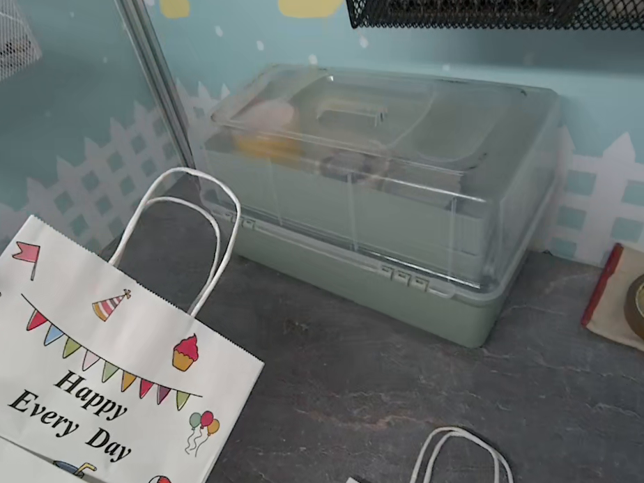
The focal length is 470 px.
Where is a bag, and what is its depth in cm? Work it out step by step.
Location: (70, 362)
Opposite edges: (2, 256), (253, 382)
Apparent size = sqrt((253 - 2)**2 + (382 - 256)**2) = 281 px
Real size ~ 19.3 cm
Distance from the camera = focal length * real size / apparent size = 470 * 19.3 / 281 = 32.3 cm
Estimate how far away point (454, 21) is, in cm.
37.7
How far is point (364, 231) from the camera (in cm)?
52.1
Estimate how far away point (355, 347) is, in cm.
59.2
